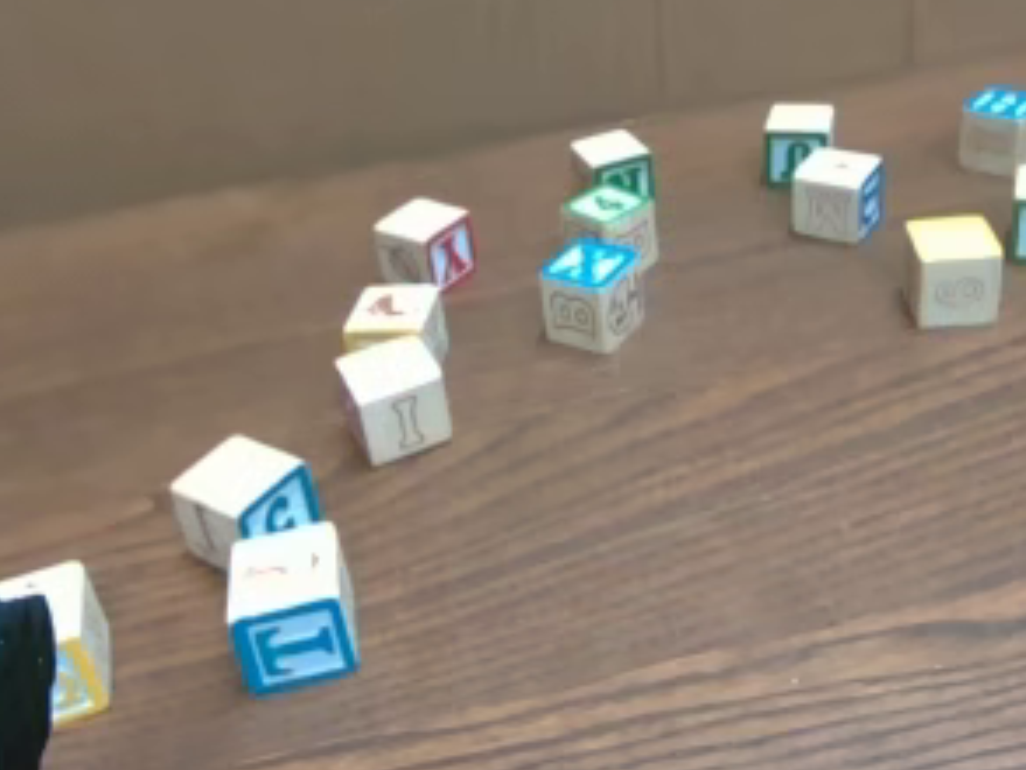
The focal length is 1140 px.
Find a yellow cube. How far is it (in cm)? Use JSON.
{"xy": [954, 271], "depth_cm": 42.0}
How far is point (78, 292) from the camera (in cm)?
52.9
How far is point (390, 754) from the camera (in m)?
0.29
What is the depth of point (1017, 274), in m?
0.46
